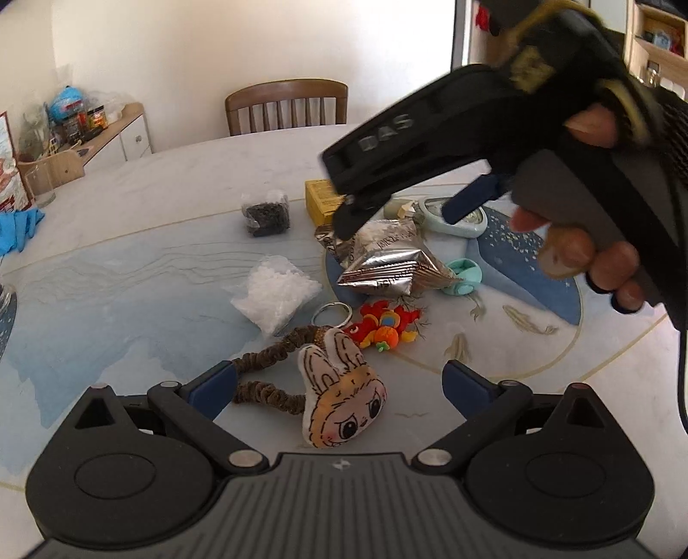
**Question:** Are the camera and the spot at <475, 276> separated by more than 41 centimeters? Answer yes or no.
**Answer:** no

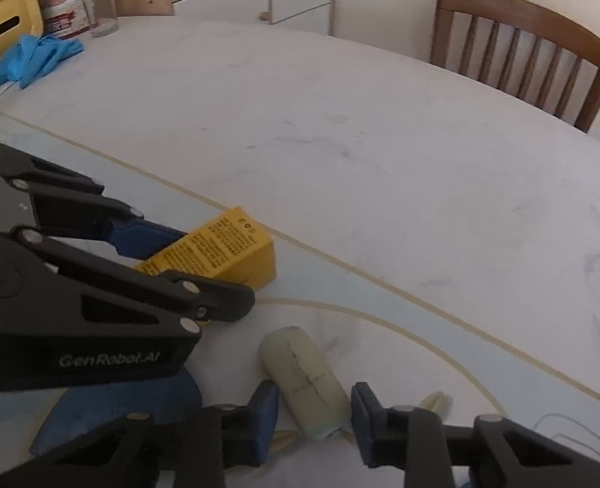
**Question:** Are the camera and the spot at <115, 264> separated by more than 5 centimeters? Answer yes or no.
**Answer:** yes

